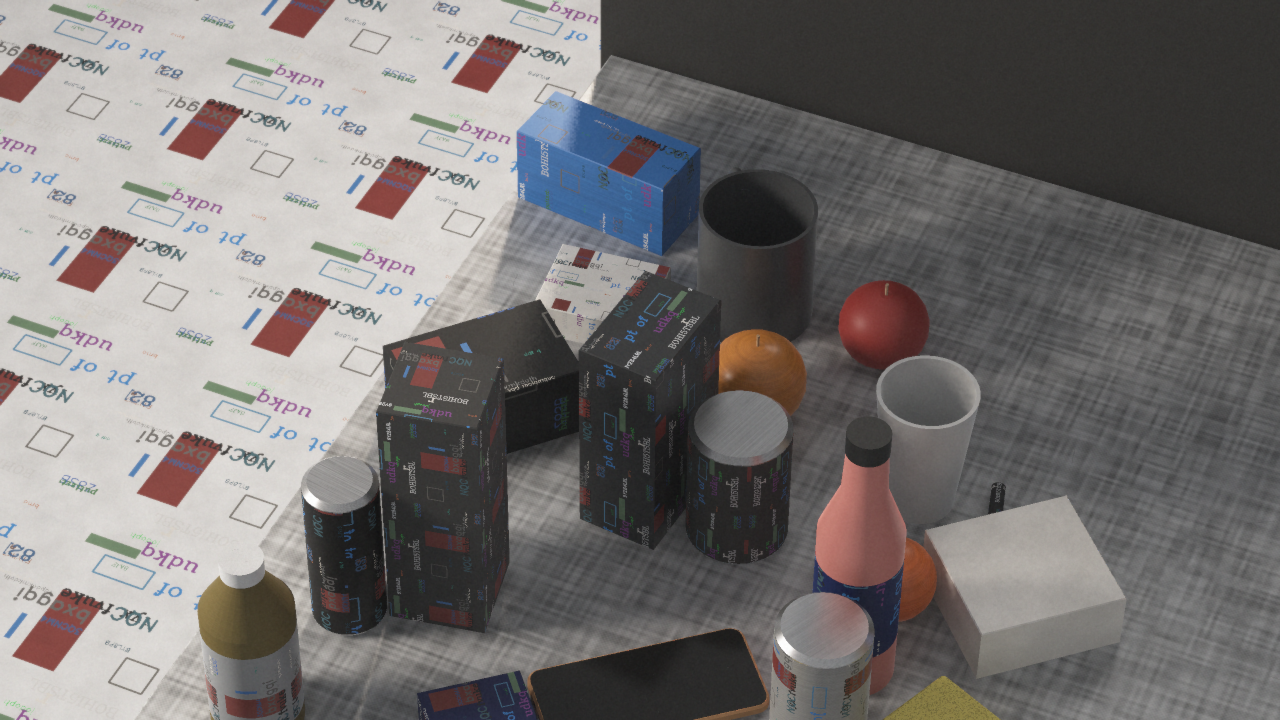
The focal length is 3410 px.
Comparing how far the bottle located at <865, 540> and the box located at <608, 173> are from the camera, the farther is the box.
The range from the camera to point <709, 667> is 2.36m.
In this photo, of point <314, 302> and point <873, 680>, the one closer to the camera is point <873, 680>.
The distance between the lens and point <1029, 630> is 2.35m.
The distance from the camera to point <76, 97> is 4.18m.
